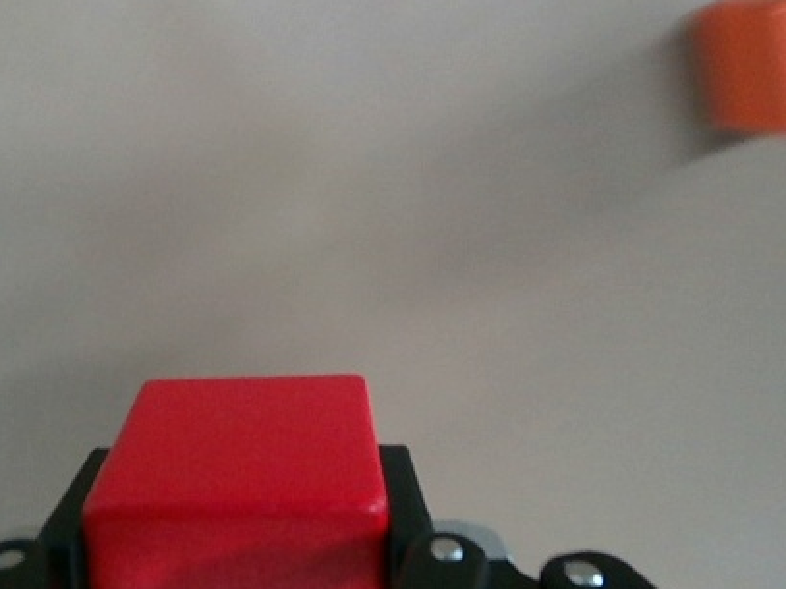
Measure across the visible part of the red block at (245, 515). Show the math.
Real span: about 4.9 cm
Opposite edges: (84, 515), (387, 515)
Span in pixels = 387 - 84 = 303 px
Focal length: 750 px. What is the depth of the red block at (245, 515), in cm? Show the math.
Distance = focal length * real span / span in pixels = 750 * 4.9 / 303 = 12.1 cm
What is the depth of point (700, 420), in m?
0.324
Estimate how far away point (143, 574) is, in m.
0.121
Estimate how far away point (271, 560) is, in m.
0.119
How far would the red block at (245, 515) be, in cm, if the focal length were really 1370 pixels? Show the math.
Distance = focal length * real span / span in pixels = 1370 * 4.9 / 303 = 22.2 cm
